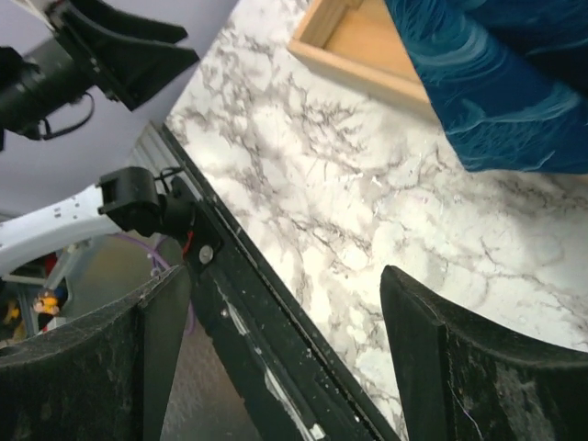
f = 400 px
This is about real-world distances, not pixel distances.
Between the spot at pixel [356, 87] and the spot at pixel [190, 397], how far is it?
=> 0.489m
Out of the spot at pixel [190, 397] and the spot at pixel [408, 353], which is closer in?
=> the spot at pixel [408, 353]
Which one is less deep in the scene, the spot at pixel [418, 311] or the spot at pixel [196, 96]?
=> the spot at pixel [418, 311]
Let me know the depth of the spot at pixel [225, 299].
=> 0.577m
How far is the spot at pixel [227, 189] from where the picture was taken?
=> 0.635m
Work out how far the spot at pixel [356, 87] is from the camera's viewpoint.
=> 0.508m
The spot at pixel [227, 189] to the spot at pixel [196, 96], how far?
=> 0.235m
